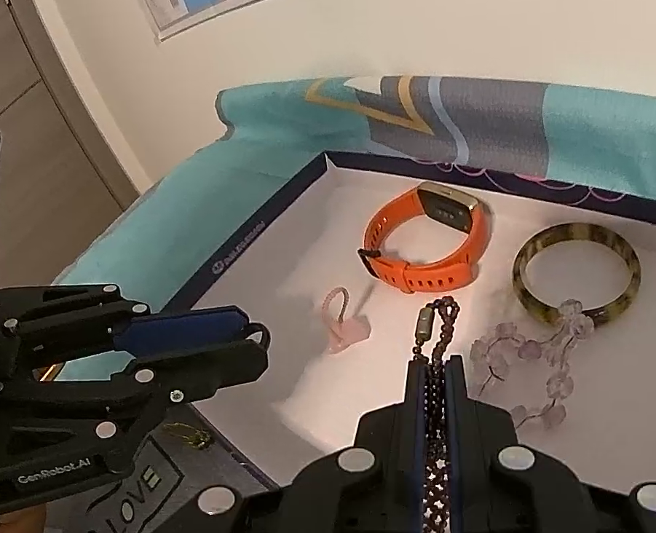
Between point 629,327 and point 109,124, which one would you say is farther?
point 109,124

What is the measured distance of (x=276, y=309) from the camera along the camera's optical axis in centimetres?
25.7

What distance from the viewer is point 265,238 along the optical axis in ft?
0.958

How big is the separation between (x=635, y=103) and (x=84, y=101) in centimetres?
141.8

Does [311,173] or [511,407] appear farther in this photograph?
[311,173]

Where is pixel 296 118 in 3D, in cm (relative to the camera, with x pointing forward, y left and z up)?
(44.3, 3.6, 15.1)

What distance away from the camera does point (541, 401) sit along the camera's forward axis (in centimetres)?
15.5

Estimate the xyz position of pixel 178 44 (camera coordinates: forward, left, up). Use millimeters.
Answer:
(594, 243, 328)

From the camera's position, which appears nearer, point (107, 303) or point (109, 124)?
point (107, 303)

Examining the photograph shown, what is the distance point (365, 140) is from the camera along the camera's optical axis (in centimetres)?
39.1

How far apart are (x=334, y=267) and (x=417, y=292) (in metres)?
0.058

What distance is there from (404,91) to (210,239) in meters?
0.192

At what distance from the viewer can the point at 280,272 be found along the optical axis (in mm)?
273

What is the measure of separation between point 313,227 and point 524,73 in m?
0.173

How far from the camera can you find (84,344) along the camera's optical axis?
0.568 ft

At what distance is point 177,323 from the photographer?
183 millimetres

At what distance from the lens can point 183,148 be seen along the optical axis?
902mm

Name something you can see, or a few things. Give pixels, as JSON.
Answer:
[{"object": "dark purple beaded bracelet", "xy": [437, 336]}]
